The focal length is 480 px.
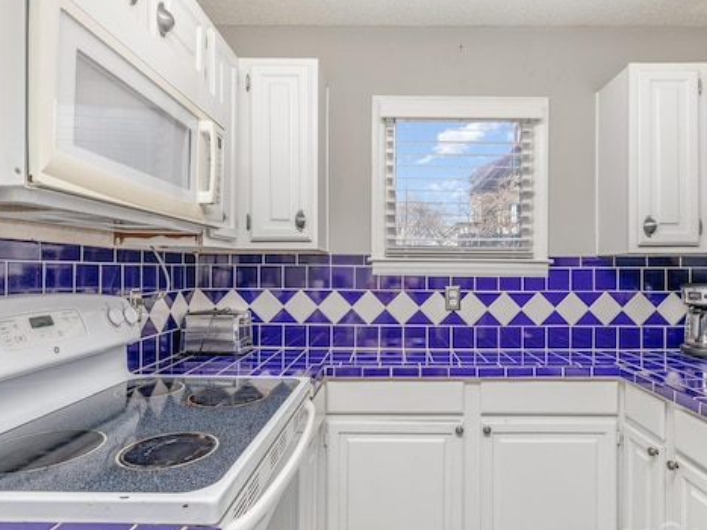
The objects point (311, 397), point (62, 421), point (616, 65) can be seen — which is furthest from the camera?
point (616, 65)

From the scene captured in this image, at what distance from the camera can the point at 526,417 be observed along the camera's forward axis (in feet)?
5.96

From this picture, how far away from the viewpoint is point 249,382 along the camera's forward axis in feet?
5.43

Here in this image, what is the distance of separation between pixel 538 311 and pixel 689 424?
88cm

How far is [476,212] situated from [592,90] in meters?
0.81

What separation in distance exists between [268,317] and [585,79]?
1.89 metres

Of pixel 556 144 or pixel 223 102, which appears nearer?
pixel 223 102

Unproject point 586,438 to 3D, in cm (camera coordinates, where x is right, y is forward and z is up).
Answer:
(90, 179, -67)

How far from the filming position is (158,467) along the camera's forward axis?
3.16 feet

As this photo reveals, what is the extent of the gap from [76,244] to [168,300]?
1.95 feet

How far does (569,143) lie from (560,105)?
0.61ft

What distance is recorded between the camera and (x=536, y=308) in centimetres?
222

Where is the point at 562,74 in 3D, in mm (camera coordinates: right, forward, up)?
(1003, 2206, 910)

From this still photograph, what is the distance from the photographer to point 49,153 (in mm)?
857

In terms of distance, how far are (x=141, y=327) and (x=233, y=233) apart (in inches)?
18.4

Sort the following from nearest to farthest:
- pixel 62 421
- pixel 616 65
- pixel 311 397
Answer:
pixel 62 421, pixel 311 397, pixel 616 65

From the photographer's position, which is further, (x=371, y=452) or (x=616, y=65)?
(x=616, y=65)

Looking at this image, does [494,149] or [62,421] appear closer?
[62,421]

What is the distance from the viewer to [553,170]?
2219 mm

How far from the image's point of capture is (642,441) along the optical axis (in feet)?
5.36

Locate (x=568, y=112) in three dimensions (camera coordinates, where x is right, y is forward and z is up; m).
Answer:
(1.03, 2.21, 0.73)

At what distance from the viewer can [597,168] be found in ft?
7.18

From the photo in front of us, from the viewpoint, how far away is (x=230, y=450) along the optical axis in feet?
3.41
